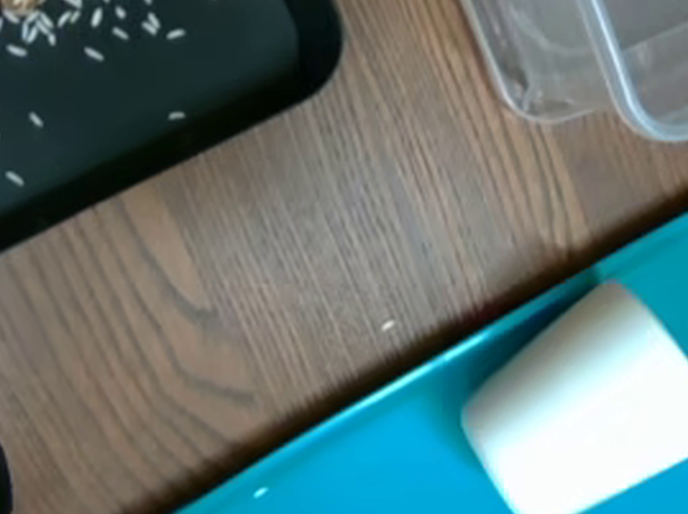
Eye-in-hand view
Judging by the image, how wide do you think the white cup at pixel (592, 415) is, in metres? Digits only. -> 0.088
